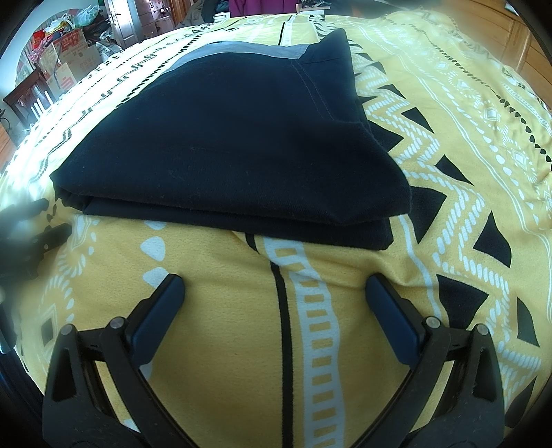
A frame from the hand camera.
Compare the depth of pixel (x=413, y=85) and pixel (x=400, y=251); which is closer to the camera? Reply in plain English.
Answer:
Comparing pixel (x=413, y=85) and pixel (x=400, y=251), the smaller distance from the camera belongs to pixel (x=400, y=251).
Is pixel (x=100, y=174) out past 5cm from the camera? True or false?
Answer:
true
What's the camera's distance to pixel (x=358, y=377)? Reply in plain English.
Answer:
Looking through the camera, pixel (x=358, y=377) is about 7.3cm away.
